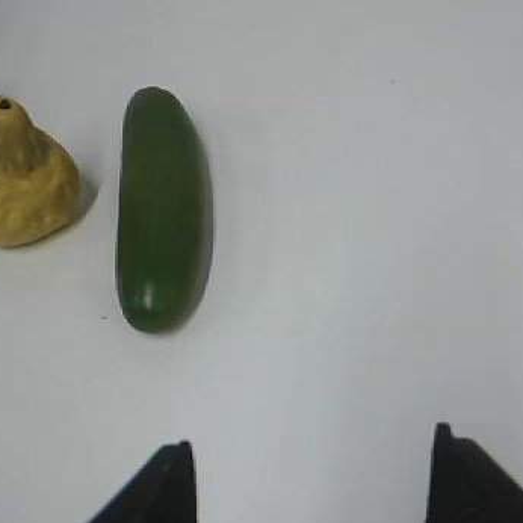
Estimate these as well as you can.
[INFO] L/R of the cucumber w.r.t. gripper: left
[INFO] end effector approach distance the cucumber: 30.0 cm
